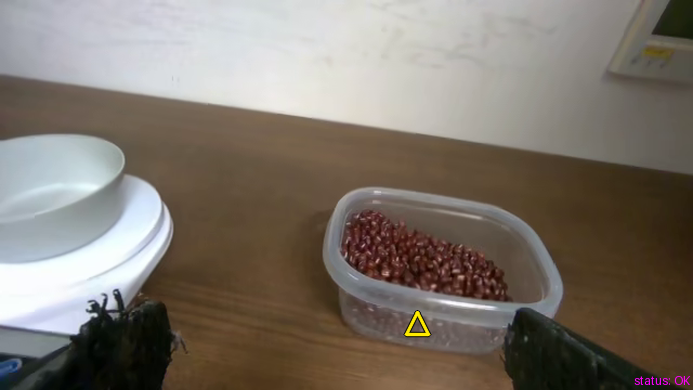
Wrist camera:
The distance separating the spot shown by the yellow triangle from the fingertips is 6.1 inches.
